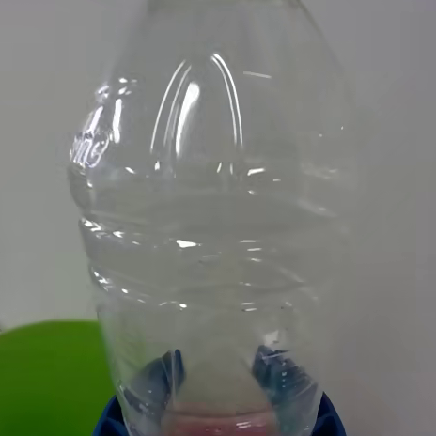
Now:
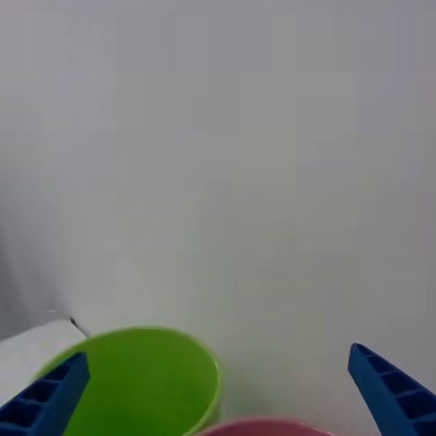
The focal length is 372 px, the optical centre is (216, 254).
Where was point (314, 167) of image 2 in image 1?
[251, 137]
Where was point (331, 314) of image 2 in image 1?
[267, 299]
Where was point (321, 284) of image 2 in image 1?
[257, 267]
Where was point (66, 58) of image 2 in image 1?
out of view
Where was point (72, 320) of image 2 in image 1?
out of view
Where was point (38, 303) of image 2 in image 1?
out of view
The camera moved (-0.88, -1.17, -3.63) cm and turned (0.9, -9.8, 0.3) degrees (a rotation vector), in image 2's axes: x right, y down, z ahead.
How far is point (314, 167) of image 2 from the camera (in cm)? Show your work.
Same point in image 1: (251, 137)
Lens distortion: small
Corrected for the turn = (251, 137) rotated by (-0.9, 9.8, -0.3) degrees = (316, 139)
Shift in y = 139 − 167 = -28 px
Pixels from centre = 139 − 254 = -115 px
Depth = (focal length × move down − pixels from centre × move ahead) / shift = (372 × (-1.17) − (-115) × (-3.63)) / (-28) = (-435.24 − 417.45) / (-28) = -852.69 / (-28) = 30.5 cm
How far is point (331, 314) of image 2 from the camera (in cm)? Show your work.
Same point in image 1: (267, 299)
Lens distortion: small
Corrected for the turn = (267, 299) rotated by (-0.9, 9.8, -0.3) degrees = (334, 306)
Shift in y = 306 − 314 = -8 px, too small to triangulate
Depth by eye ≈ 33.4 cm
